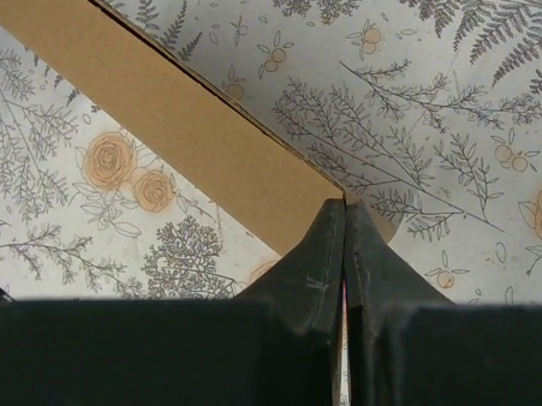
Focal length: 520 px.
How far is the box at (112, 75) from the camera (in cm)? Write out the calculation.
True size ≈ 3.2 cm
Edge pixels: (92, 101), (145, 34)
Size in the image = √((145 - 92)² + (101 - 34)²) = 85 px
Distance = focal length · true size / size in the image = 520 · 3.2 / 85 = 19.6 cm
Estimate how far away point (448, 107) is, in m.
0.302
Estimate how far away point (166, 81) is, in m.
0.191
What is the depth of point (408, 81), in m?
0.310
